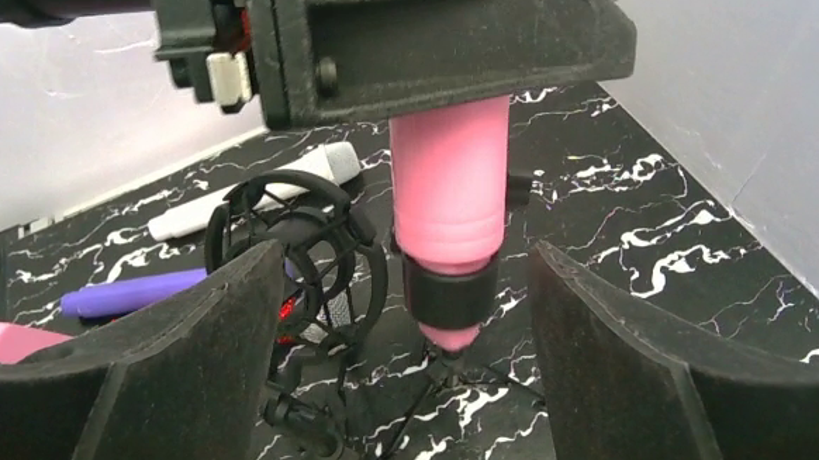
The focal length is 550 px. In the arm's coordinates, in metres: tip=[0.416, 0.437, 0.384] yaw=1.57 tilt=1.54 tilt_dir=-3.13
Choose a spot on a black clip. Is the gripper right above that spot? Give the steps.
Black clip: pixel (445, 296)
Spot straight below the gripper: (403, 254)
Offset right in the image ≈ 0.010 m
Offset up in the image ≈ -0.005 m
Image right, in the arm's axes = (cos(yaw), sin(yaw)) = (cos(1.57), sin(1.57)) = (0.001, 1.000)
Image up, in the arm's axes = (-sin(yaw), cos(yaw)) = (-1.000, 0.001)
Move = offset right × image right + offset up × image up = 0.010 × (0.001, 1.000) + (-0.005) × (-1.000, 0.001) = (0.005, 0.010) m
Goal = tip + move = (0.416, 0.437) + (0.005, 0.010) = (0.421, 0.447) m
Length of the move = √(0.005² + 0.010²) = 0.011 m
Lined up (within 0.02 m)? 0.011 < 0.02, so yes
